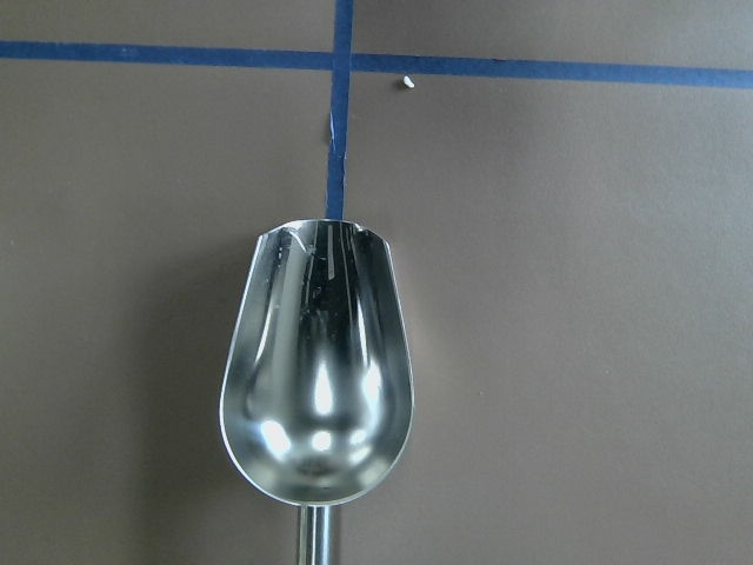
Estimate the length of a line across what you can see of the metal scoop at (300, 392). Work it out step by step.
Real size ≈ 9.8 cm
Edge pixels: (221, 392), (412, 392)
Apparent size = 412 - 221 = 191 px
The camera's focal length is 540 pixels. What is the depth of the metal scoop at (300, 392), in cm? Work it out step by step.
Distance from the camera = focal length × real size / apparent size = 540 × 9.8 / 191 = 27.7 cm
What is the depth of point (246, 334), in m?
0.283
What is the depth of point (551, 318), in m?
0.309
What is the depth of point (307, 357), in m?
0.287
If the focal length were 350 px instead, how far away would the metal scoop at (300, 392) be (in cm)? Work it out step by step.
Distance from the camera = focal length × real size / apparent size = 350 × 9.8 / 191 = 18.0 cm
